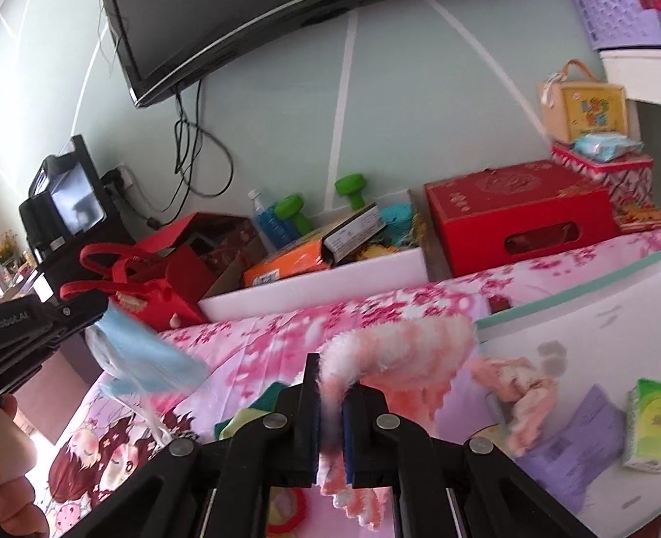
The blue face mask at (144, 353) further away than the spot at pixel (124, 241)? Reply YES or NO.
NO
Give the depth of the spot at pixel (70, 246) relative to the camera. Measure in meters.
Estimated at 0.580 meters.
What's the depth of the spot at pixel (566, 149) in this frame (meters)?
The depth is 0.467 meters.
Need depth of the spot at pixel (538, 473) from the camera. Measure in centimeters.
About 12.4 centimeters.
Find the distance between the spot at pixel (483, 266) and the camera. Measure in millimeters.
The spot at pixel (483, 266) sits about 434 millimeters away.
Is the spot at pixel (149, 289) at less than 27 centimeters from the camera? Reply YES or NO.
NO
